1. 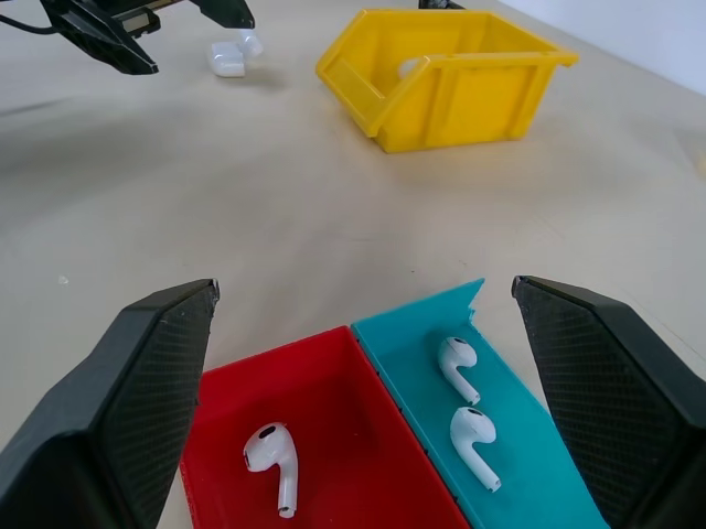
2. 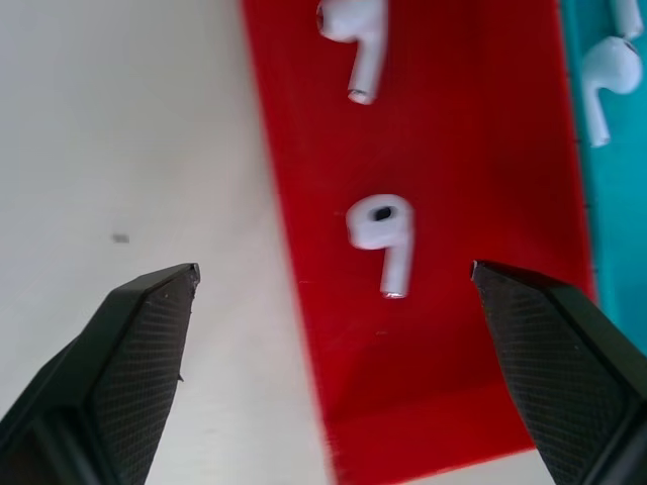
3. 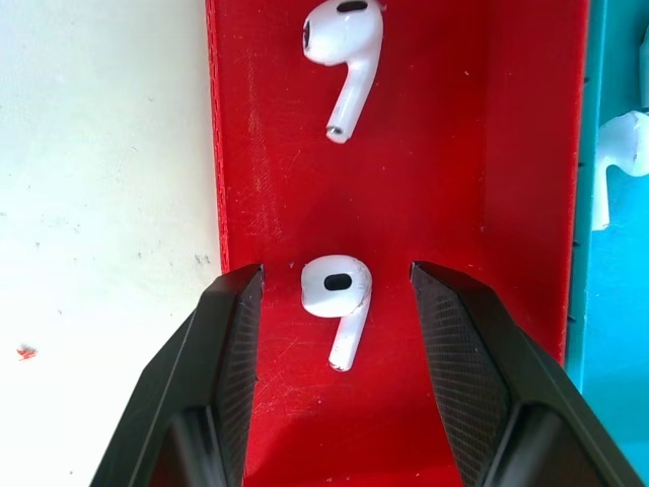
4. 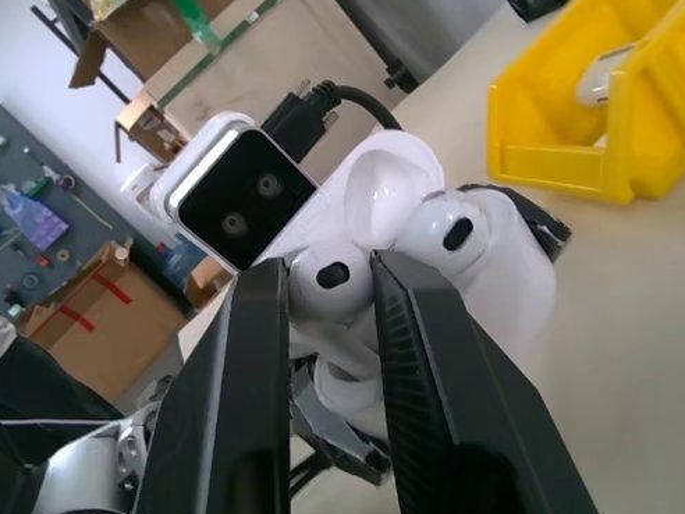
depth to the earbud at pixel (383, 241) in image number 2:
14.5 centimeters.
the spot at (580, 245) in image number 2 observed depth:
12.8 centimeters.
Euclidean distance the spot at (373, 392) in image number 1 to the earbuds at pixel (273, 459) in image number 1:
5.0 centimeters.
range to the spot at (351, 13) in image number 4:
100.1 centimeters.
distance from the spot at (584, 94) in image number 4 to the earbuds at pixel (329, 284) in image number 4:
35.3 centimeters.
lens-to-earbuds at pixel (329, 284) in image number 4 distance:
9.8 centimeters.
